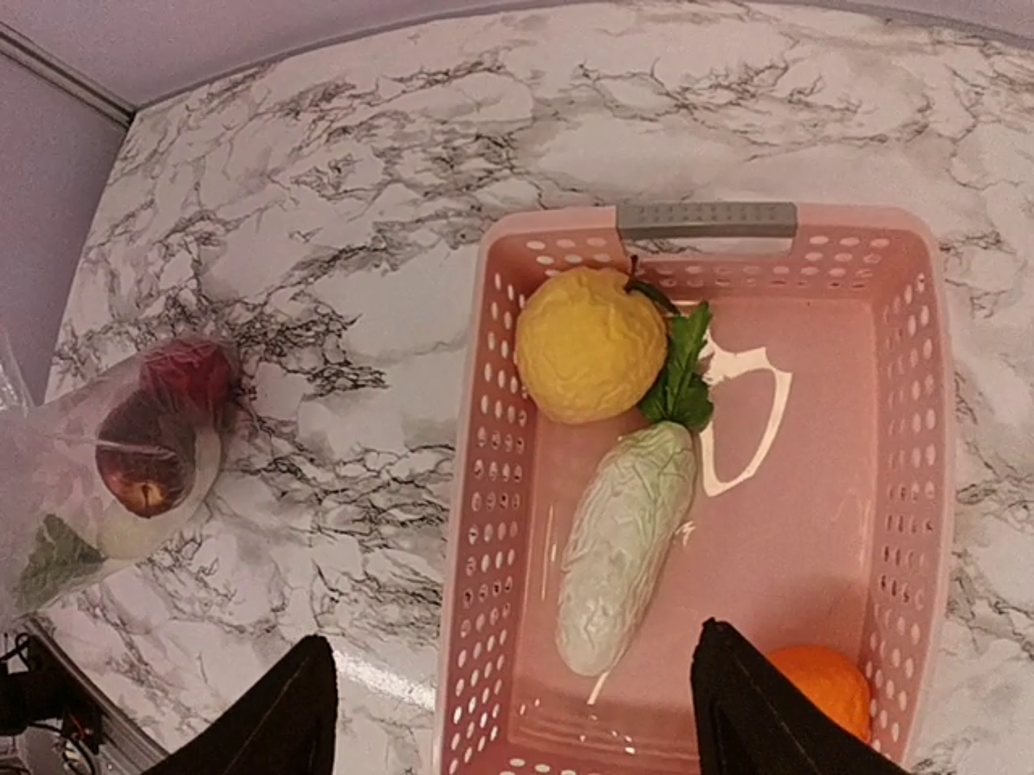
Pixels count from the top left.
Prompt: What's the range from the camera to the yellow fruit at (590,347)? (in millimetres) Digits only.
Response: 237

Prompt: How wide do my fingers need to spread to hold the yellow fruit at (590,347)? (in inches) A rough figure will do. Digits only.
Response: 3

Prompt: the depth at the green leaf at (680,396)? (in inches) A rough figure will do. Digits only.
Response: 10

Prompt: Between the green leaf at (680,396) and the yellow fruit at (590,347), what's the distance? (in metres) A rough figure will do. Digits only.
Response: 0.06

